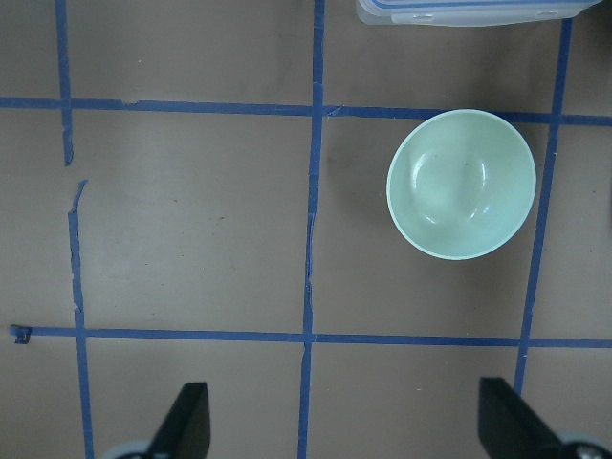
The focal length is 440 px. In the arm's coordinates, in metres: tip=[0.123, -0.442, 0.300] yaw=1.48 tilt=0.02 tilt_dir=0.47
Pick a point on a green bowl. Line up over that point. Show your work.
Green bowl: pixel (462, 177)
Where the gripper would land: (316, 246)
Error right in the picture ≈ 0.149 m
Error up in the picture ≈ 0.068 m
Picture right, in the arm's axes = (cos(yaw), sin(yaw)) = (cos(1.48), sin(1.48)) = (0.091, 0.996)
Picture up, in the arm's axes = (-sin(yaw), cos(yaw)) = (-0.996, 0.091)
Move = error right × picture right + error up × picture up = 0.149 × (0.091, 0.996) + 0.068 × (-0.996, 0.091) = (-0.054, 0.155) m
New position = tip + move = (0.123, -0.442) + (-0.054, 0.155) = (0.069, -0.287) m
Distance to move = √((-0.054)² + 0.155²) = 0.164 m
Lined up to begin with (within 0.02 m)? 0.164 ≥ 0.02, so no
